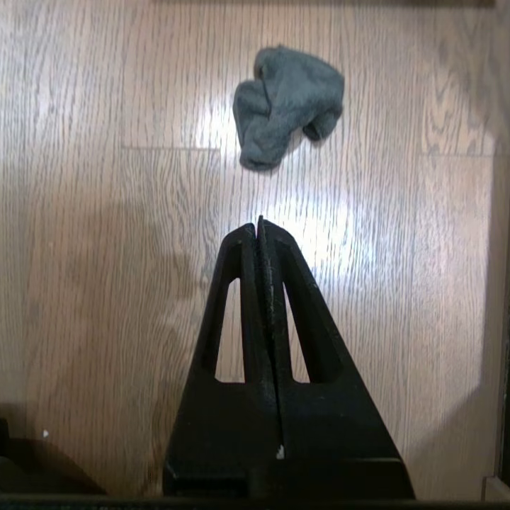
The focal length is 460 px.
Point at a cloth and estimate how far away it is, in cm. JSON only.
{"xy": [287, 102], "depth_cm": 50.8}
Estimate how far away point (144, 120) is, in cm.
58.2
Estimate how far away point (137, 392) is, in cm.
59.4
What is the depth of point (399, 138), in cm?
57.9
